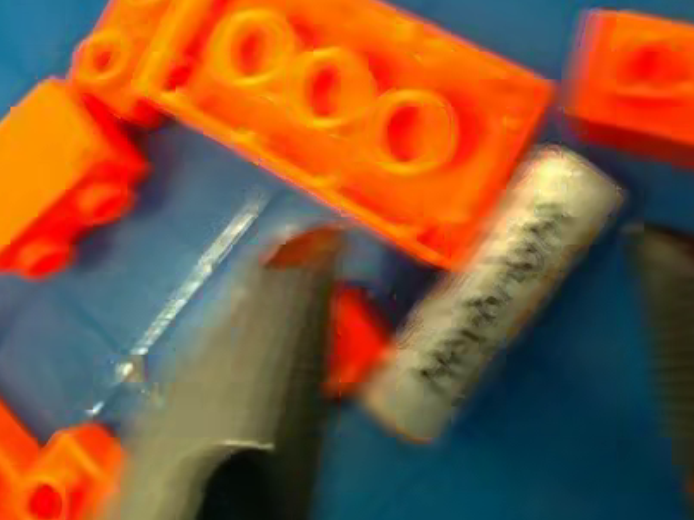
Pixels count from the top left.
<question>If I'm looking through this camera, how far away is the small orange brick at column 16, row 181 in meters?</question>
<answer>0.126 meters</answer>
<question>How wide is the long orange brick at column 336, row 111 from the gripper's point of view in meters?</question>
<answer>0.033 meters</answer>
<question>Tell me how far into the scene the long orange brick at column 336, row 111 sits, measured from the camera. (in meters)</question>
<answer>0.113 meters</answer>
<question>Find the real distance, not the image one, between the small orange brick at column 16, row 181 and the long orange brick at column 336, row 111. (in meters)</question>
<answer>0.063 meters</answer>
